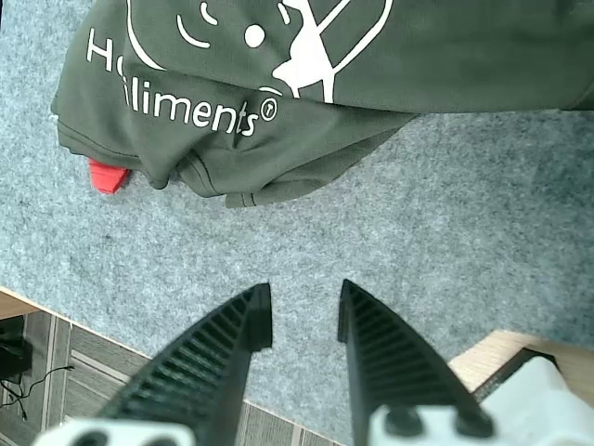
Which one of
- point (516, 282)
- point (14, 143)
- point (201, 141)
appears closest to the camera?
point (516, 282)

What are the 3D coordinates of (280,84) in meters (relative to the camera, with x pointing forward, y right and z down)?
(0.206, -0.007, -0.069)

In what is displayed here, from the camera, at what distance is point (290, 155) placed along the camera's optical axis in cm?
22.1

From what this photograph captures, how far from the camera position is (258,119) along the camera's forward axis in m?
0.230

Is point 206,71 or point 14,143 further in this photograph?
point 14,143

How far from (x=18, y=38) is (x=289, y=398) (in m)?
0.356

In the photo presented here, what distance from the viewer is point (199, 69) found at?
8.03 inches

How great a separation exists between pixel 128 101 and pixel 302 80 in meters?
0.096

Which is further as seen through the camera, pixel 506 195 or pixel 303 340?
pixel 303 340

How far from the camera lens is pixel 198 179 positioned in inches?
10.12

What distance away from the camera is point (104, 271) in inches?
12.46

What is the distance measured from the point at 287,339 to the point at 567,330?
14.3 centimetres

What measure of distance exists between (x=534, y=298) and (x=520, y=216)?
0.126ft

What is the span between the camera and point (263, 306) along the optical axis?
12.2cm

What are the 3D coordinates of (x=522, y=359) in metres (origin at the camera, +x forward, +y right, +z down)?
(0.198, 0.107, 0.063)

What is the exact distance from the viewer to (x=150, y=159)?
0.244 m

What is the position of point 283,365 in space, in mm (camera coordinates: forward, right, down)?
(253, -7, 85)

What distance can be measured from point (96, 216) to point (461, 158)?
25.8cm

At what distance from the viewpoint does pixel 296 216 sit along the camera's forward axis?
24.6 cm

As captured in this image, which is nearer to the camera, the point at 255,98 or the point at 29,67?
the point at 255,98

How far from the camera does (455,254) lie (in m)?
0.208

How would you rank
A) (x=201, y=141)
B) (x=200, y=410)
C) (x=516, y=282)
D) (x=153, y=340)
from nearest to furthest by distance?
(x=200, y=410) → (x=516, y=282) → (x=201, y=141) → (x=153, y=340)

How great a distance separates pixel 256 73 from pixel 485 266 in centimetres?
14.5
